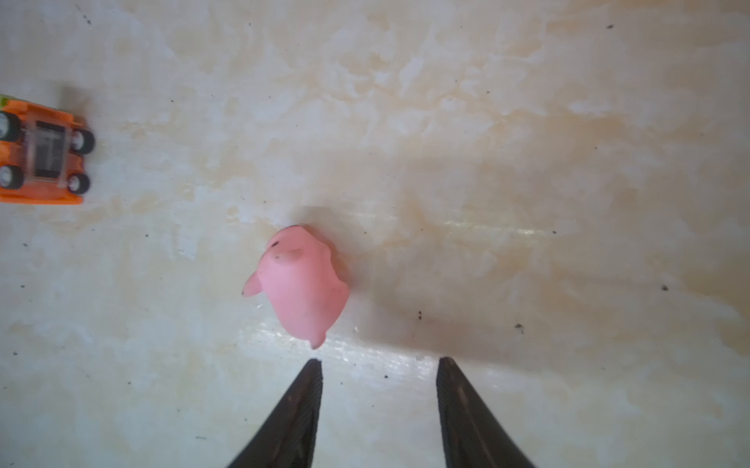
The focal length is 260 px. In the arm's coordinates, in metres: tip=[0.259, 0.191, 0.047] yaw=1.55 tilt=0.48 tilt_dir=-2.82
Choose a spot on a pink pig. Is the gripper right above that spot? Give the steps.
Pink pig: pixel (300, 283)
Spot straight below the gripper: (388, 330)
Gap right in the image ≈ -0.033 m
Gap up in the image ≈ 0.027 m
Image right, in the arm's axes = (cos(yaw), sin(yaw)) = (cos(1.55), sin(1.55)) = (0.021, 1.000)
Image up, in the arm's axes = (-sin(yaw), cos(yaw)) = (-1.000, 0.021)
Move = gap right × image right + gap up × image up = -0.033 × (0.021, 1.000) + 0.027 × (-1.000, 0.021) = (-0.028, -0.032) m
New position = tip + move = (0.259, 0.191) + (-0.028, -0.032) = (0.231, 0.159) m
Length of the move = √((-0.028)² + (-0.032)²) = 0.043 m
Lined up (within 0.02 m)? 0.043 ≥ 0.02, so no
